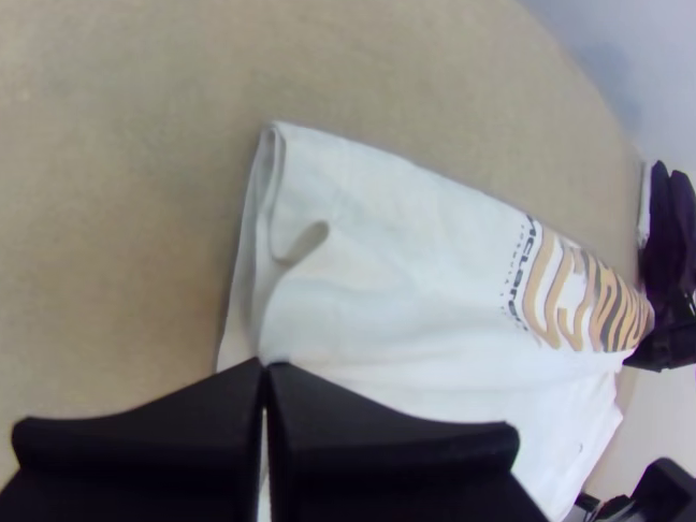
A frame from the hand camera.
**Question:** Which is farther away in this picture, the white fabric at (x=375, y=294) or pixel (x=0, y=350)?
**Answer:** white fabric at (x=375, y=294)

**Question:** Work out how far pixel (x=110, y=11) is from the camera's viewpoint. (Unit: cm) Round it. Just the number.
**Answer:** 10

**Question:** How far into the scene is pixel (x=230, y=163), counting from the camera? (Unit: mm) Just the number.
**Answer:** 130

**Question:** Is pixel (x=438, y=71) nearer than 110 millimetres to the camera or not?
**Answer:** no

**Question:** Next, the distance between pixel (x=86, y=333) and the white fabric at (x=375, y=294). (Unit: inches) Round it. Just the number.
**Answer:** 5

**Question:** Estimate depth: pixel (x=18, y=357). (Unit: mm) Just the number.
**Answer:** 89

